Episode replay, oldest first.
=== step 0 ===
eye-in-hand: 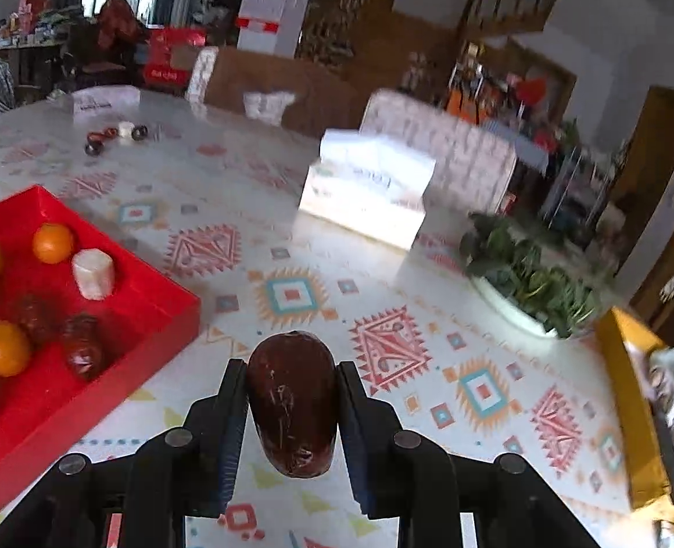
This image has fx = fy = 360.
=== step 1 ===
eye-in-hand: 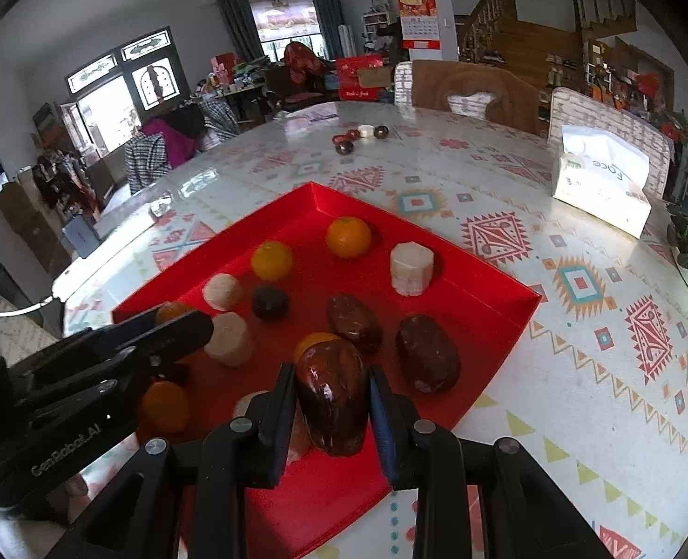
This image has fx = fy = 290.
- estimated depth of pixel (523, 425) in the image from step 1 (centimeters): 12
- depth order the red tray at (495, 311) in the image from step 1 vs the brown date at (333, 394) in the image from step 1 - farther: red tray
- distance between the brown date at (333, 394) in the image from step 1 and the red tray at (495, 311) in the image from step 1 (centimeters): 14
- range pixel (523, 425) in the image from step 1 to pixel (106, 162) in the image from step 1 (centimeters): 530
